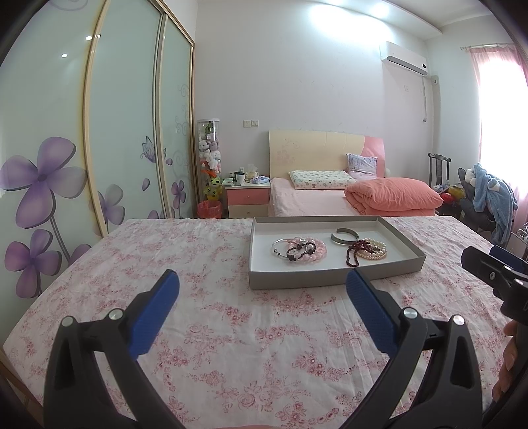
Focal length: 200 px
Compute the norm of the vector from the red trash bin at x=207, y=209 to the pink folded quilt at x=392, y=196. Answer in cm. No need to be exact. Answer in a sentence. The 3D distance between the red trash bin at x=207, y=209 and the pink folded quilt at x=392, y=196 comes to 165 cm.
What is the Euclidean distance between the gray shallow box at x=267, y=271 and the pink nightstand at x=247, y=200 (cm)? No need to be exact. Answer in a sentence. The 3D distance between the gray shallow box at x=267, y=271 and the pink nightstand at x=247, y=200 comes to 179 cm.
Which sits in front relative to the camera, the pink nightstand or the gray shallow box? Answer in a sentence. Looking at the pink nightstand and the gray shallow box, what sits nearer the lens is the gray shallow box.
